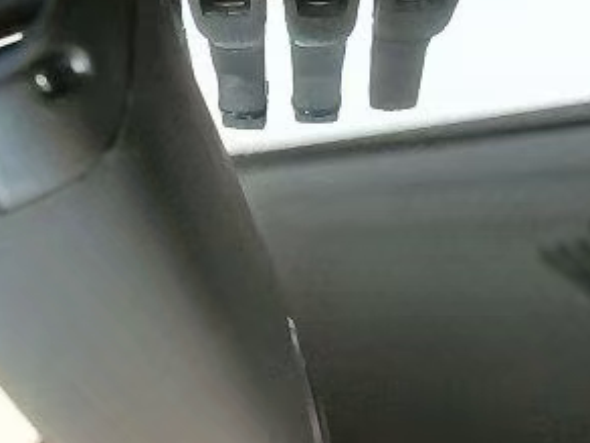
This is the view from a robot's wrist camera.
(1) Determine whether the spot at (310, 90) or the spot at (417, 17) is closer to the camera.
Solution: The spot at (417, 17)
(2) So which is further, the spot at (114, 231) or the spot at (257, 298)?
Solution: The spot at (257, 298)
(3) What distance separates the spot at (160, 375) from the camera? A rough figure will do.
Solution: 8 centimeters
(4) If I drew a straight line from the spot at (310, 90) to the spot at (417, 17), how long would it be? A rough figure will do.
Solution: 5 centimeters
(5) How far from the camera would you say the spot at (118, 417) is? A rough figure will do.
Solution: 8 centimeters
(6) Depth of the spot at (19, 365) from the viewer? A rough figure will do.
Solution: 7 centimeters
